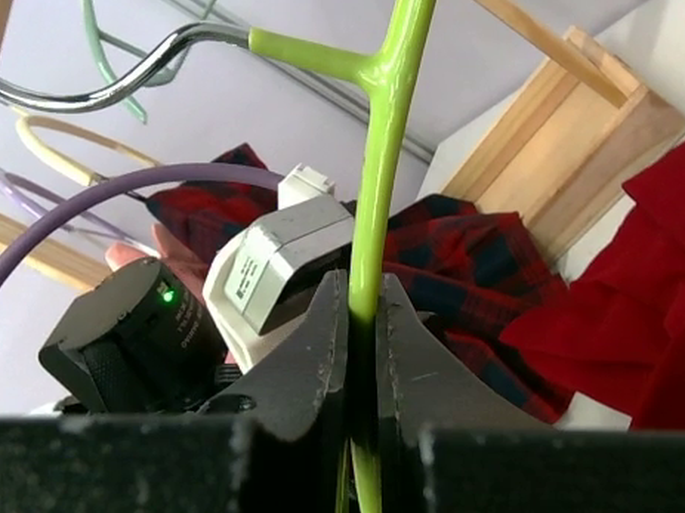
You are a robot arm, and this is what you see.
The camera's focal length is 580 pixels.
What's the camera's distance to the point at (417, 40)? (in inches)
About 3.9 inches from the camera.
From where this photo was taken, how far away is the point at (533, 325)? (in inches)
Depth: 16.1 inches.
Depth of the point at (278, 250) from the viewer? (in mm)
About 193 millimetres.
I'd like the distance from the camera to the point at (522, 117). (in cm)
62.7 centimetres, roughly.
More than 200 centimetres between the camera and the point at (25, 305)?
no
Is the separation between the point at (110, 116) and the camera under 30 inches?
no
